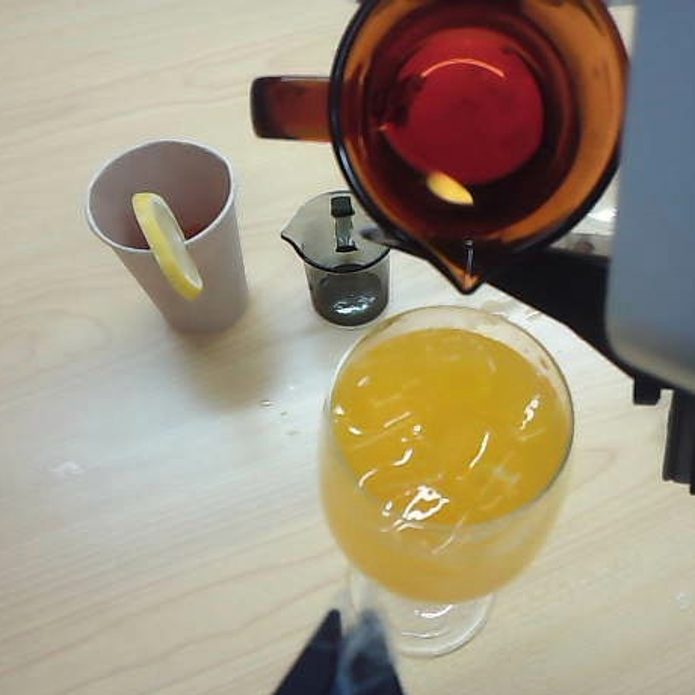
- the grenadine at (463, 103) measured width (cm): 3.4
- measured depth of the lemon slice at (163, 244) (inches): 12.0
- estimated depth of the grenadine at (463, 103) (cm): 15.5
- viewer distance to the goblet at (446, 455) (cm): 16.8
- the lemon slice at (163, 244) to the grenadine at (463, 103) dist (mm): 193
